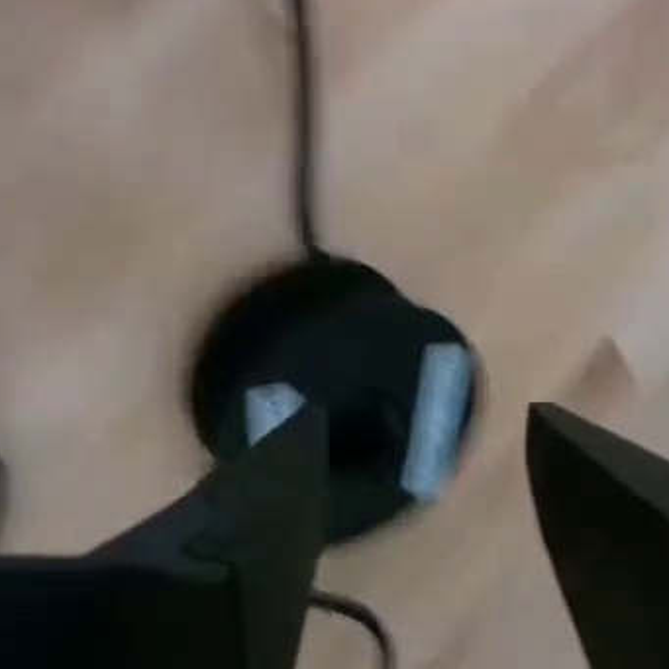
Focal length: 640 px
Give the horizontal offset in the image from the fingertips to the round black reel at pixel (324, 342). Reply in plain English.
Answer: The horizontal offset in the image from the tool tip to the round black reel at pixel (324, 342) is 0.021 m to the left.
how far till the fingertips are even with the round black reel at pixel (324, 342)
Reply in plain English.
Answer: Projected onto the approach axis, the distance from the fingertips to the round black reel at pixel (324, 342) comes to 0.055 m.
